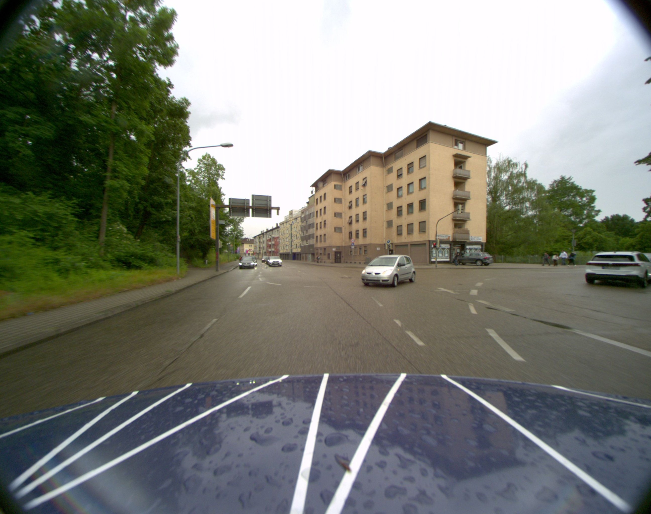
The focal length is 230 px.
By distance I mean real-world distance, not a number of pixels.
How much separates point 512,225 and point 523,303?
41.3 m

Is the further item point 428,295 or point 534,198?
point 534,198

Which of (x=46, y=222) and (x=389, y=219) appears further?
(x=389, y=219)

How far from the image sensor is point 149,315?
6.85 metres

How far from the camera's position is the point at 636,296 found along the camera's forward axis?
9.61m

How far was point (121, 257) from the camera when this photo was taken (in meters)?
13.8

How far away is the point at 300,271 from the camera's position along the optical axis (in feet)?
73.0

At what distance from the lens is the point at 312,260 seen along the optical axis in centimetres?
5876

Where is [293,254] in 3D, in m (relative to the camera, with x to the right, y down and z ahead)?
(-11.32, -1.80, 77.40)

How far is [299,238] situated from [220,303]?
212 ft

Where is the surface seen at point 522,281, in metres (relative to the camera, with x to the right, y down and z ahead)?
(11.79, 1.35, 13.78)

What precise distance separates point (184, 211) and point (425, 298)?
22.1 m

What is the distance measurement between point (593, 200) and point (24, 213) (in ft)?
399

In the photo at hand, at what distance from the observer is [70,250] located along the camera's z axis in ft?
37.6

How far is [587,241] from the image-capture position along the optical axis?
64.1 m

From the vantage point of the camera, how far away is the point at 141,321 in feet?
19.9

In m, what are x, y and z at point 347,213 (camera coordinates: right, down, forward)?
(4.09, -8.85, 44.06)

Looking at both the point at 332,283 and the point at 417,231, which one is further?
the point at 417,231

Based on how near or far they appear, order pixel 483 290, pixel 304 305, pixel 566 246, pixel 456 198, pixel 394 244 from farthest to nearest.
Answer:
1. pixel 566 246
2. pixel 394 244
3. pixel 456 198
4. pixel 483 290
5. pixel 304 305

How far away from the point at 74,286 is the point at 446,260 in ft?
111

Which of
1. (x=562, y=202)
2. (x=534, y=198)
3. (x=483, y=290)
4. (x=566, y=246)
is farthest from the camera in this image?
(x=562, y=202)

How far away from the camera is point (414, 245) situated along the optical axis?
31.8 meters

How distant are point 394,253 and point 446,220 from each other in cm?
878
